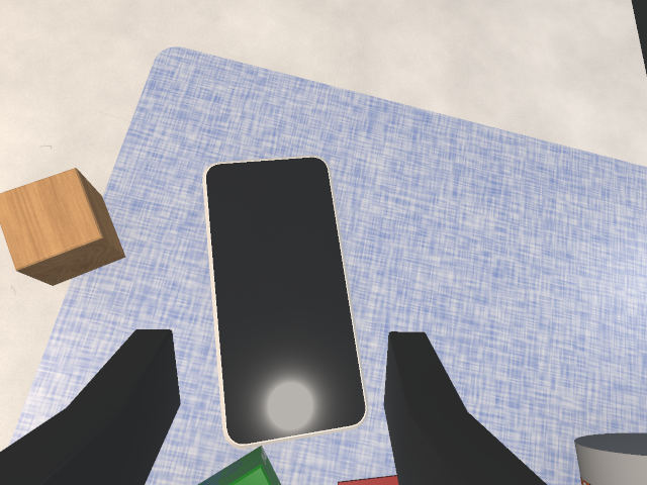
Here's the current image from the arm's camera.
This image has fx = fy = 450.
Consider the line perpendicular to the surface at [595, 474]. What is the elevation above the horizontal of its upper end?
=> 0°.
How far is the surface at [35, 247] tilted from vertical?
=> 90°.
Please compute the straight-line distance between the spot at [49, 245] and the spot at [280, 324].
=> 10.5 centimetres.
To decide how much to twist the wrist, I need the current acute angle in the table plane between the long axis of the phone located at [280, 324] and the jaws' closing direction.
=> 81°.
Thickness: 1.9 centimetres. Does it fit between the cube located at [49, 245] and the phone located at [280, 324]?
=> Yes.
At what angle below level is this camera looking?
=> 72°.
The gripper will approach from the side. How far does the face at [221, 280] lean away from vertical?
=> 90°.
